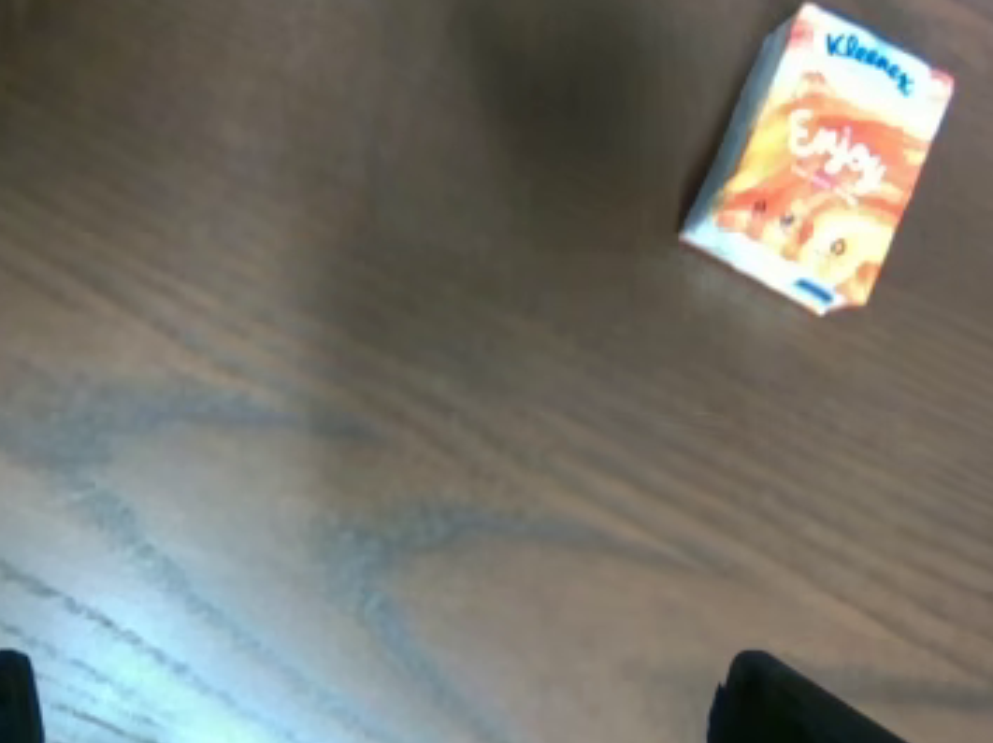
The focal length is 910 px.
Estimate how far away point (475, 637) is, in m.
0.263
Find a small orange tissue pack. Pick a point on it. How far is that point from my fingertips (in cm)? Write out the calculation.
Where the fingertips would meet: pixel (363, 702), depth: about 9.5 cm
Small orange tissue pack: pixel (803, 197), depth: about 24.7 cm
Ahead = object depth - fingertip depth = 24.7 - 9.5 = 15.2 cm
Right of the fingertips: about 11.8 cm
Down from the fingertips: about -8.4 cm
Total distance = sqrt(ahead^2 + right^2 + down^2) = sqrt(15.2^2 + 11.8^2 + (-8.4)^2) = 21.0 cm
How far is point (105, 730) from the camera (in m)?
0.254
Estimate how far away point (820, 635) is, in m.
0.269
